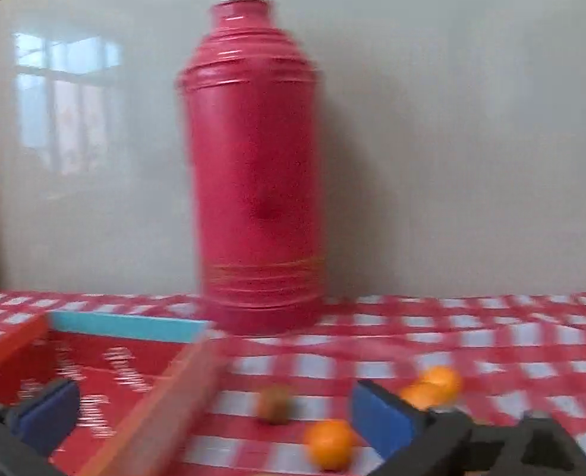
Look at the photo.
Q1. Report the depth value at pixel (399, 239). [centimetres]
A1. 56.7 centimetres.

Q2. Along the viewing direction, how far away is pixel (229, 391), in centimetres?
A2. 34.6 centimetres.

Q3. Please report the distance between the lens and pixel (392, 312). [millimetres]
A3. 500 millimetres.

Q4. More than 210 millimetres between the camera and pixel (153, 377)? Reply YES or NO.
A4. YES.

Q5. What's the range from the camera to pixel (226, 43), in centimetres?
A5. 41.4 centimetres.

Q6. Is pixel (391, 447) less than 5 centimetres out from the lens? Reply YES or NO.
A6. NO.

